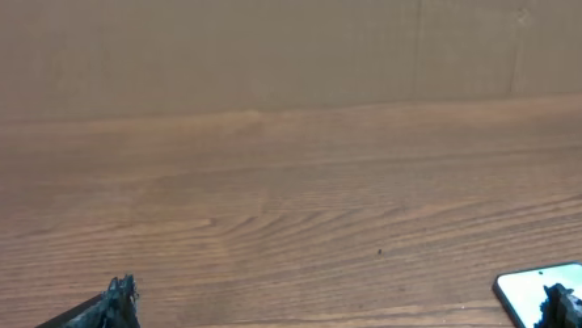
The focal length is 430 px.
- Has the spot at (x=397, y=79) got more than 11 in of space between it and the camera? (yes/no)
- yes
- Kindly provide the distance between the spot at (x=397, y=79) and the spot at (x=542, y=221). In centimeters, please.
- 30 cm
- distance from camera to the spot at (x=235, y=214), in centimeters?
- 41 cm
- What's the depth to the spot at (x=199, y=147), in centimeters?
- 54 cm
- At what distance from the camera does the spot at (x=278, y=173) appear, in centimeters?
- 47 cm
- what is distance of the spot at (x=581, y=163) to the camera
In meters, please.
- 0.43 m
